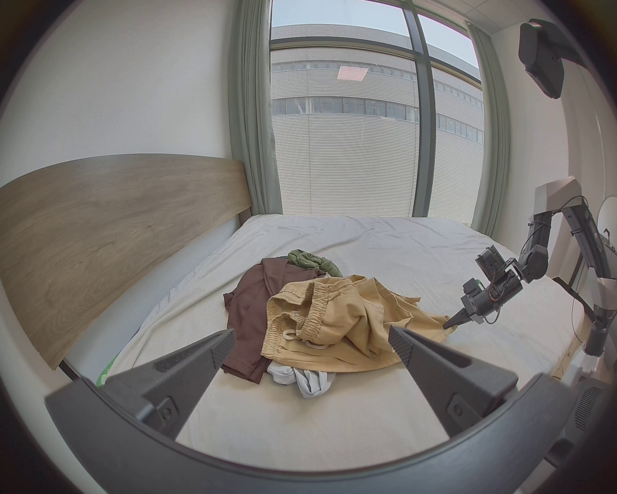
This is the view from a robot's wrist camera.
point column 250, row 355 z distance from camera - 284 mm
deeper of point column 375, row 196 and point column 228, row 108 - Point column 375, row 196
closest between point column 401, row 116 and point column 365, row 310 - Point column 365, row 310
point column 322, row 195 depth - 1443 mm
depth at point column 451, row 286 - 486 mm
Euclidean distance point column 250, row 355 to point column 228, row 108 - 1599 mm
